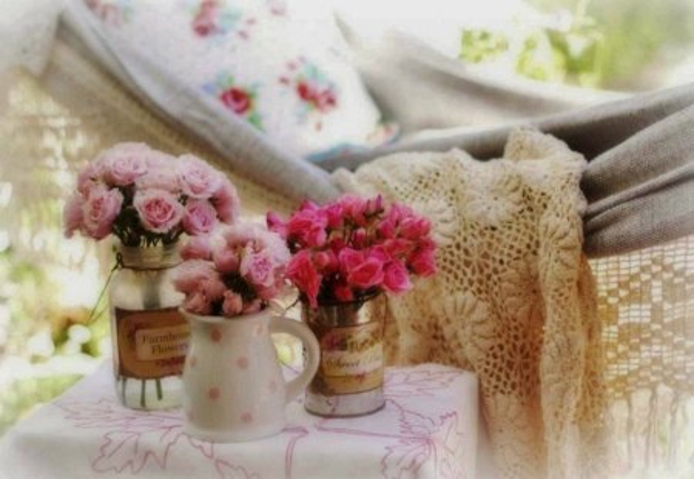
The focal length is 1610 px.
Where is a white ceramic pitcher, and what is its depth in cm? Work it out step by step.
Location: (241, 376)
Endpoints: (199, 438), (279, 316)
Span in pixels = √((279 - 199)² + (438 - 316)²) = 146 px
True span ≈ 13.1 cm
Depth = focal length × true span / span in pixels = 1610 × 13.1 / 146 = 144.5 cm
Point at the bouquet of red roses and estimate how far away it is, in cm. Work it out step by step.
Location: (355, 248)
Endpoints: (290, 250), (435, 247)
Span in pixels = √((435 - 290)² + (250 - 247)²) = 145 px
True span ≈ 13.3 cm
Depth = focal length × true span / span in pixels = 1610 × 13.3 / 145 = 147.7 cm
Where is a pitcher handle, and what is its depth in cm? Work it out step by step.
Location: (309, 348)
Endpoints: (292, 319), (306, 387)
Span in pixels = √((306 - 292)² + (387 - 319)²) = 69 px
True span ≈ 6.4 cm
Depth = focal length × true span / span in pixels = 1610 × 6.4 / 69 = 149.3 cm
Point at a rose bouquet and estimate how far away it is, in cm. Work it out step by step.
Location: (148, 197)
Endpoints: (68, 200), (236, 196)
Span in pixels = √((236 - 68)² + (200 - 196)²) = 168 px
True span ≈ 15.6 cm
Depth = focal length × true span / span in pixels = 1610 × 15.6 / 168 = 149.5 cm
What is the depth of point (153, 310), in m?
1.529
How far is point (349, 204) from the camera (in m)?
1.498
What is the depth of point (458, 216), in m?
1.724
